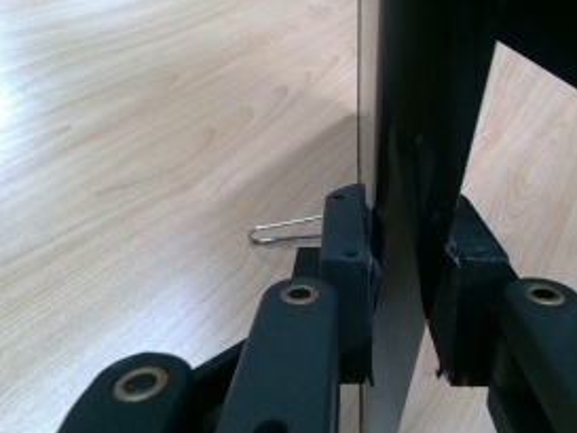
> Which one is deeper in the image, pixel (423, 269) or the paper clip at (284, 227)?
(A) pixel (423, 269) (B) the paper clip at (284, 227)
B
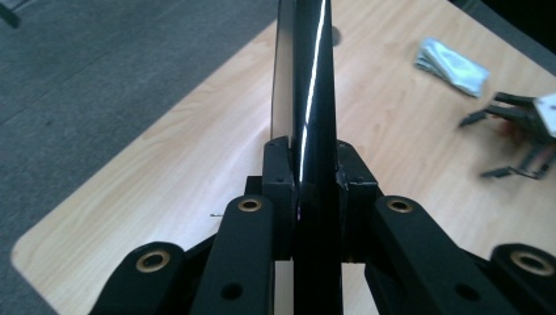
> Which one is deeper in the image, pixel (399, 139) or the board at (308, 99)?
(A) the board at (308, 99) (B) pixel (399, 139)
B
